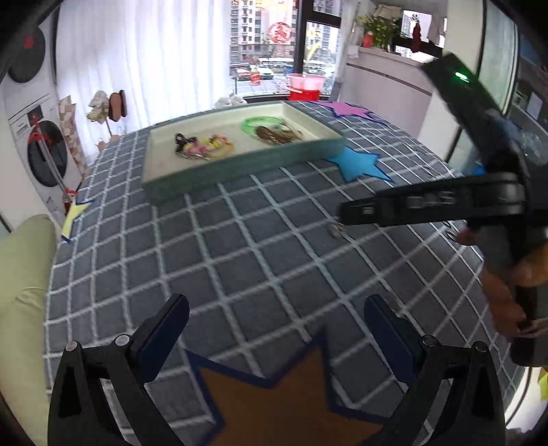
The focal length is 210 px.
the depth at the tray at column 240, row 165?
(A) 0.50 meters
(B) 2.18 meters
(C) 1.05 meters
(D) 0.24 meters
D
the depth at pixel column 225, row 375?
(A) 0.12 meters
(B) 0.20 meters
A
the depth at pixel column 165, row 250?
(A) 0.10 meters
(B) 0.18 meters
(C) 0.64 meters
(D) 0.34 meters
B
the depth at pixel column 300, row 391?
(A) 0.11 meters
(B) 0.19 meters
A
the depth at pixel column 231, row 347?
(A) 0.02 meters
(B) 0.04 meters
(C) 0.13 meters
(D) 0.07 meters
C
